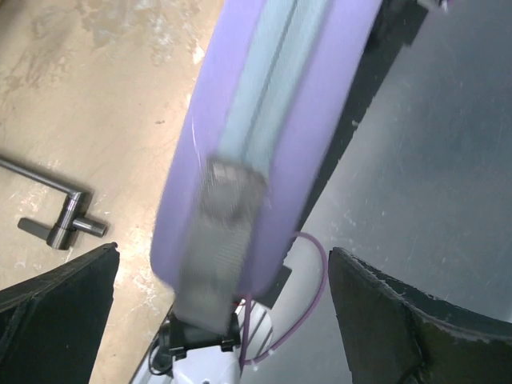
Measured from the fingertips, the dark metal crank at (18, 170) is 16.3 inches away.
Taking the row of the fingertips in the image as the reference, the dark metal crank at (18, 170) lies above it.
